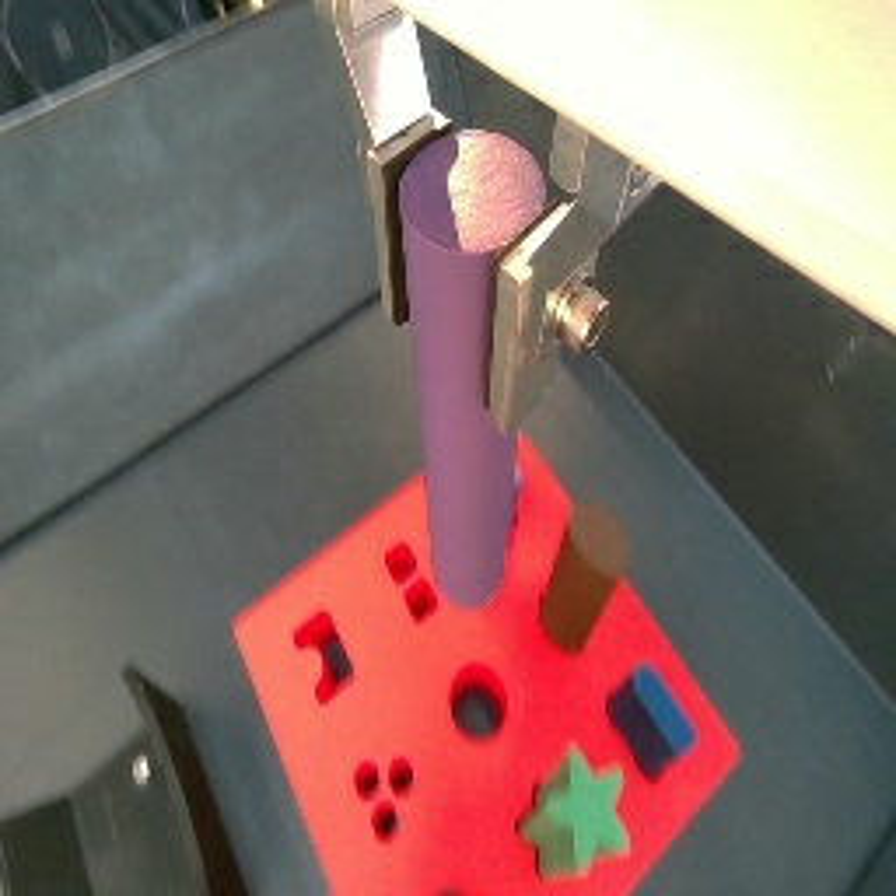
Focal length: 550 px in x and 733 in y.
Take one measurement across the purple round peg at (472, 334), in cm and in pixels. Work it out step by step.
True size: about 14.7 cm
Opposite edges: (472, 134), (472, 607)
Size in pixels = 607 - 134 = 473 px
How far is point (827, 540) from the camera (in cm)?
38.3
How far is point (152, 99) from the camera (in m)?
0.449
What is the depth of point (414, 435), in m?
0.475
